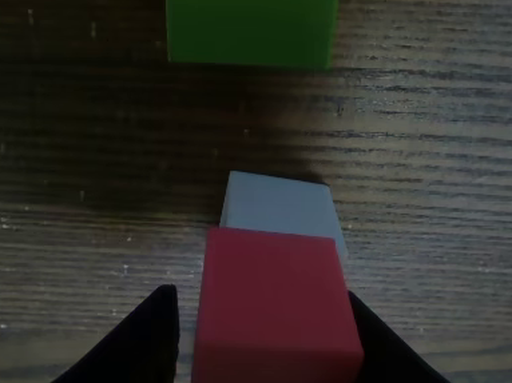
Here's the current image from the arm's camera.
Q1. Suppose someone stood far beyond both objects, looking straight back toward the camera. Which would be farther from them, the white cube located at (284, 207) or the red cube located at (272, 319)? Answer in JSON.
A1. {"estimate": "the red cube"}

Q2. Sliding a ruler held flat across the picture from its top edge downward, which of the white cube located at (284, 207) or the red cube located at (272, 319) does the ruler reach first? Answer in JSON.
A2. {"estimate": "the white cube"}

